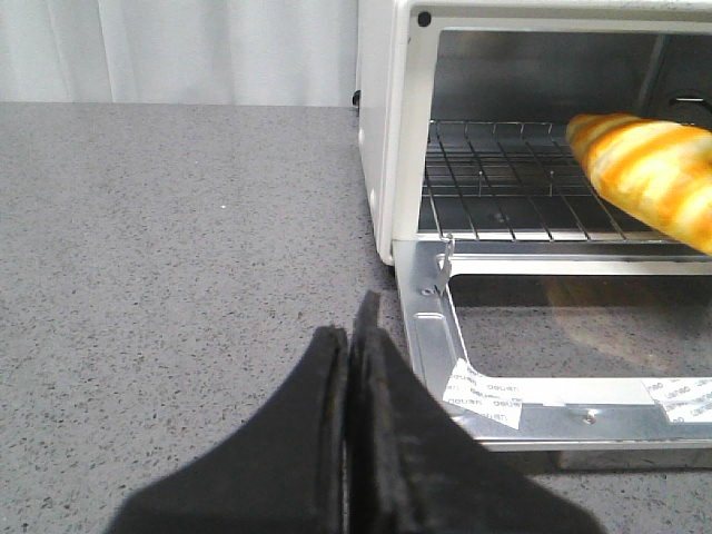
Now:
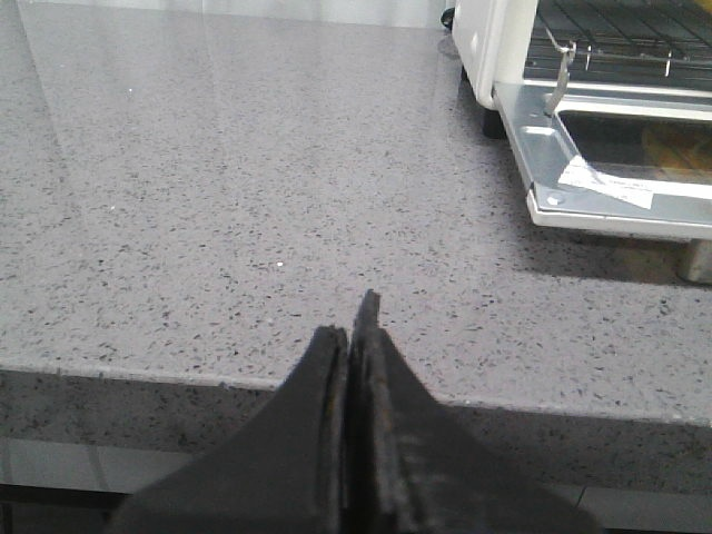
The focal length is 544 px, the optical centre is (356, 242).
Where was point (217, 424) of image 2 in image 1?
out of view
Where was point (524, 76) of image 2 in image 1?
[419, 229]
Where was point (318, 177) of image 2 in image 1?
[233, 361]
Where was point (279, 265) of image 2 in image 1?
hidden
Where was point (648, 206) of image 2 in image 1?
[516, 425]
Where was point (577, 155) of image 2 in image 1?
[461, 356]
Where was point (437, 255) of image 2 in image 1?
hidden
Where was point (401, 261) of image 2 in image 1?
hidden
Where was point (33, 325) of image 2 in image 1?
out of view
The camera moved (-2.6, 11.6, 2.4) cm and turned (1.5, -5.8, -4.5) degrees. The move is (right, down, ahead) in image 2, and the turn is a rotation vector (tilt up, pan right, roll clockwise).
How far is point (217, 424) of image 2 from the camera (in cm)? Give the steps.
Match in image 1: out of view, so can't triangulate
Depth by eye ≈ 19.2 cm
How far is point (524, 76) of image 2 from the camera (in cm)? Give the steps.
Match in image 1: (419, 229)
Lens distortion: small
Without the rotation = (419, 229) rotated by (-1.5, 5.8, 4.5) degrees = (476, 250)
Shift in y = 250 - 76 = 174 px
Pixels from centre = 250 - 242 = 8 px
Depth = (focal length * move down - pixels from centre * move ahead) / shift = (544 * 11.6 - 8 * 2.4) / 174 = (6310.4 - 19.2) / 174 = 6291.2 / 174 = 36.2 cm
